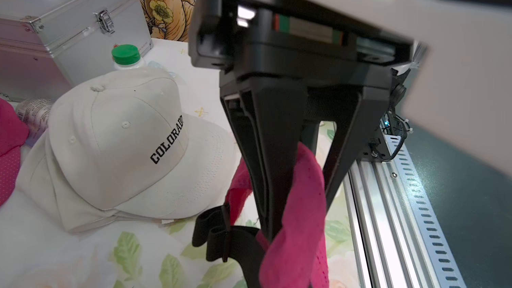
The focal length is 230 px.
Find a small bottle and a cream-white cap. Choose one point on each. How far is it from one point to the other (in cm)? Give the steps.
Small bottle: pixel (127, 59), depth: about 39.2 cm
Cream-white cap: pixel (127, 158), depth: about 29.4 cm
Gap across the image: about 16.5 cm
Depth gap = 39.2 - 29.4 = 9.8 cm
Total distance = sqrt(gap across the image^2 + depth gap^2) = sqrt(16.5^2 + 9.8^2) = 19.2 cm
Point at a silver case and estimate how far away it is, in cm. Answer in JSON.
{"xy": [41, 46], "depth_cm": 34.3}
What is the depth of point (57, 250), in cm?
28.9
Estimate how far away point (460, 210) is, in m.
0.400
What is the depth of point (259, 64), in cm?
8.2
